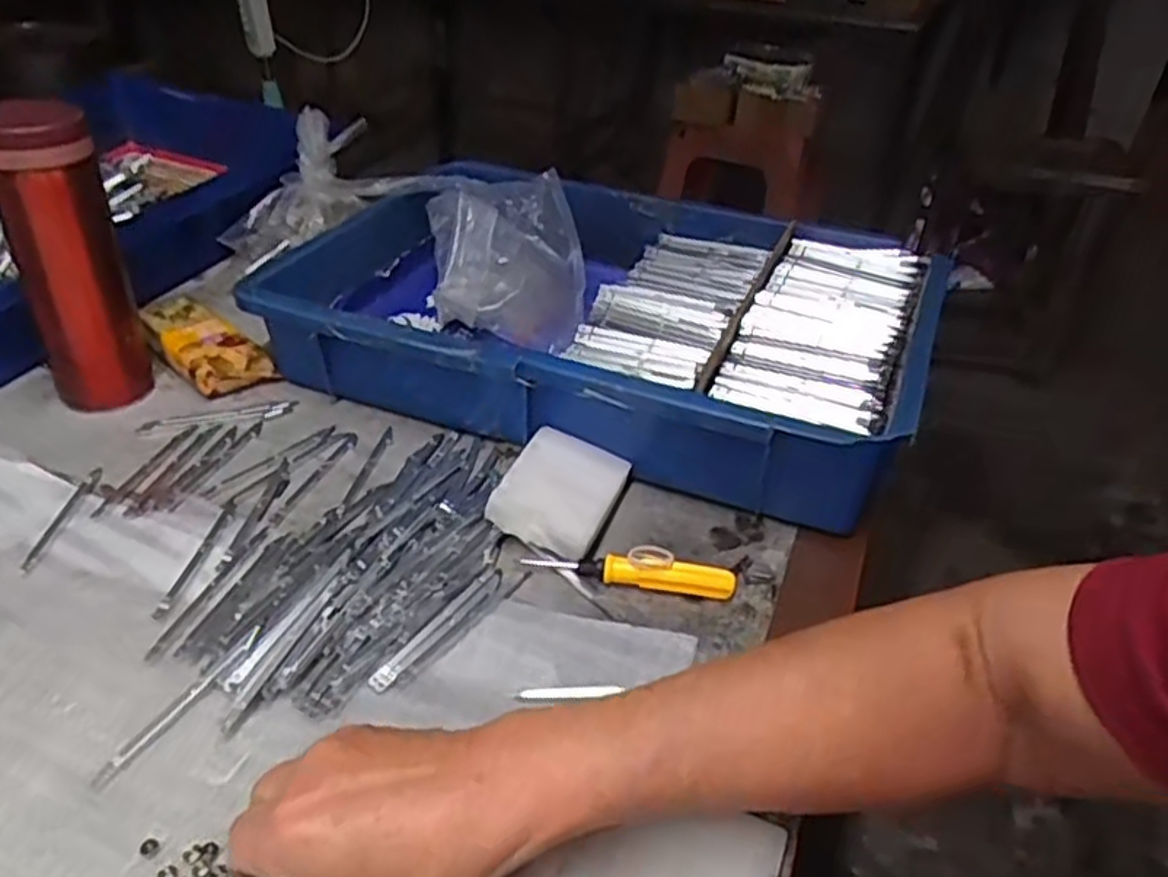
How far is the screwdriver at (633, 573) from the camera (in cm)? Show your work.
Opposite edges: (519, 560), (737, 587)
True size parallel to the image plane ≈ 11.9 cm
Size in the image = √((737 - 519)² + (587 - 560)²) = 220 px
Focal length ≈ 860 px
Distance = focal length · true size / size in the image = 860 · 11.9 / 220 = 46.5 cm
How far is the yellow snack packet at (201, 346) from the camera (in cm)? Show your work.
Opposite edges: (152, 303), (256, 385)
True size parallel to the image plane ≈ 9.4 cm
Size in the image = √((256 - 152)² + (385 - 303)²) = 132 px
Distance = focal length · true size / size in the image = 860 · 9.4 / 132 = 61.2 cm
